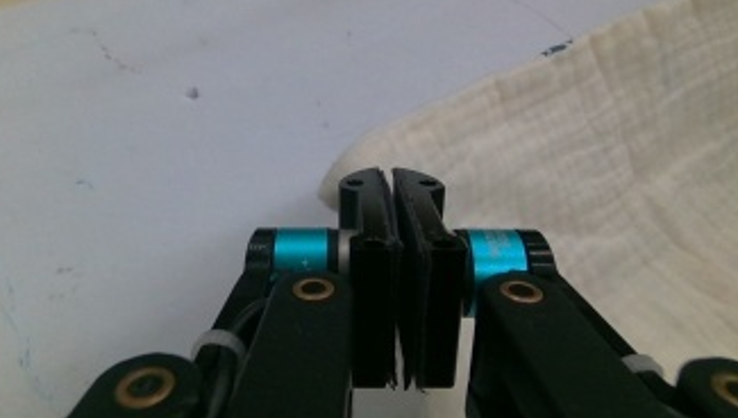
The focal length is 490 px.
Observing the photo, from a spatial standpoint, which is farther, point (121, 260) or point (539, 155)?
point (539, 155)

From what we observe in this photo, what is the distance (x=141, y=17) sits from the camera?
0.226 metres

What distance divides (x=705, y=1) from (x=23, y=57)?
0.284 meters

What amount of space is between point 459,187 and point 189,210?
97 millimetres

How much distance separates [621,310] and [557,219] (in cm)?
3.9

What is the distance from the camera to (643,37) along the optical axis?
7.56 inches

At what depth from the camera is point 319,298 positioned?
69 millimetres

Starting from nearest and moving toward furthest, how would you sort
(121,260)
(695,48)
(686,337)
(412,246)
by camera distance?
(412,246)
(121,260)
(686,337)
(695,48)

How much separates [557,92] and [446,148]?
0.170 ft

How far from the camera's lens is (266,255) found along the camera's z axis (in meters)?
0.084

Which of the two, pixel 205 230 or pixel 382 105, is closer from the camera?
pixel 205 230

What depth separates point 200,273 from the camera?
6.48 inches

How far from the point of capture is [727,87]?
21.5 centimetres

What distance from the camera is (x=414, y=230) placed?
85mm

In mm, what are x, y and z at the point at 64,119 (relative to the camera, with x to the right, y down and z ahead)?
(-122, -36, 188)

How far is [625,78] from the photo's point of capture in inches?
7.66

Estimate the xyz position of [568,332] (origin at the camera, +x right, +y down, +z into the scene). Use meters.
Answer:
(0.025, 0.016, 0.064)
